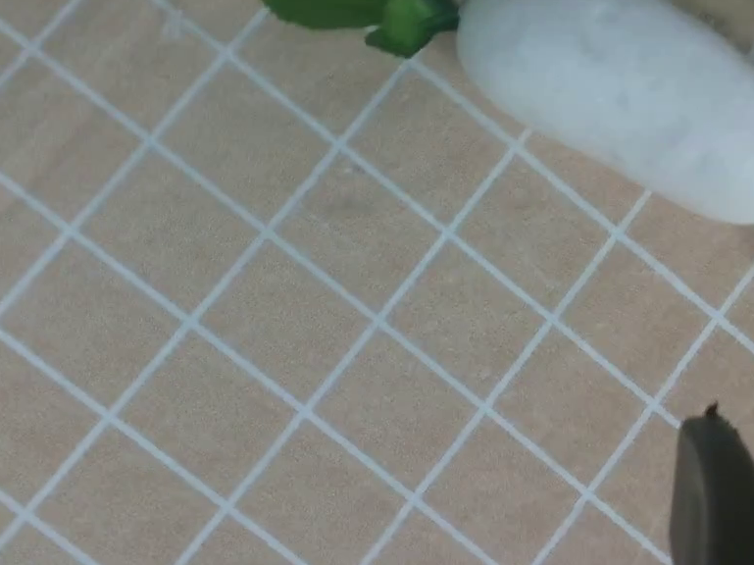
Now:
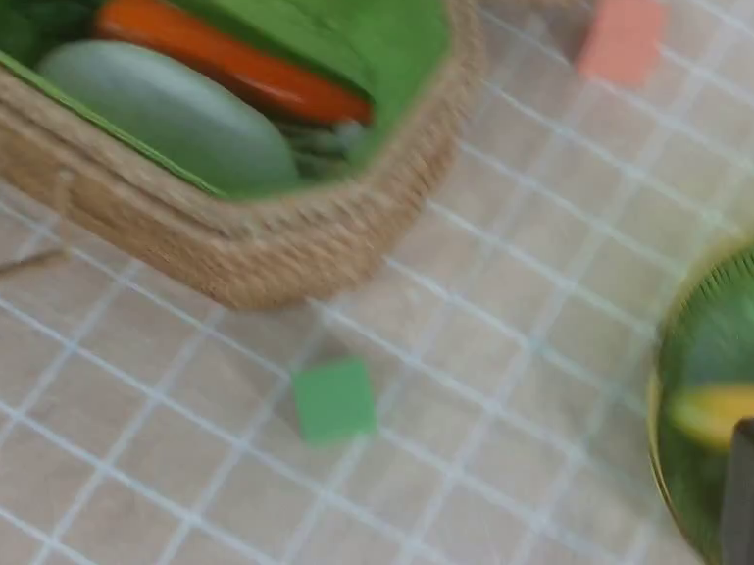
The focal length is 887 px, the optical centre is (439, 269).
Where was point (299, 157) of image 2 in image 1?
out of view
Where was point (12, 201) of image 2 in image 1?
out of view
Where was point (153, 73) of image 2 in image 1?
out of view
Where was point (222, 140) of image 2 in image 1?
out of view
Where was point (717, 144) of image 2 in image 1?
out of view
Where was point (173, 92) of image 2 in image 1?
out of view
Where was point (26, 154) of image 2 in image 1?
out of view
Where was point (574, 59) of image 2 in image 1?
out of view
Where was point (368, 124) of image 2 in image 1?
out of view
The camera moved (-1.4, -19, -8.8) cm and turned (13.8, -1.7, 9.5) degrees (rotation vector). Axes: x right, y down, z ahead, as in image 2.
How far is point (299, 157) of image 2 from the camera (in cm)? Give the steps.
In image 1: out of view, so can't triangulate
Estimated depth ≈ 43.6 cm
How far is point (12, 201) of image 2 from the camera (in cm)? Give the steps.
In image 1: out of view, so can't triangulate
Estimated depth ≈ 44.7 cm
